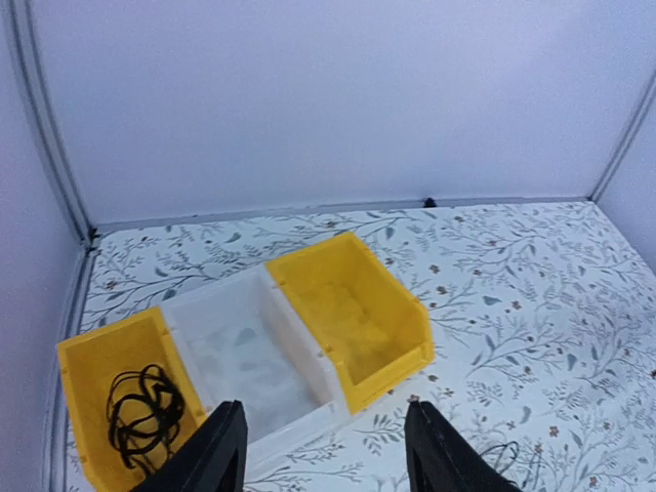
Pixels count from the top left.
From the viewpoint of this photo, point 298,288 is 428 mm away.
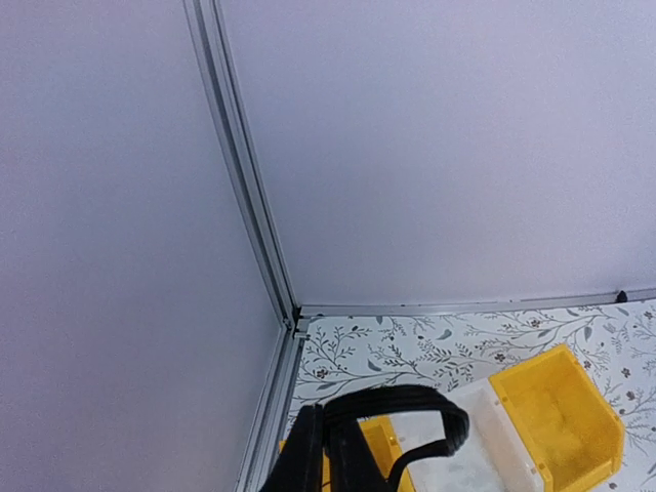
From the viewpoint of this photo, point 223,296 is 420 mm away.
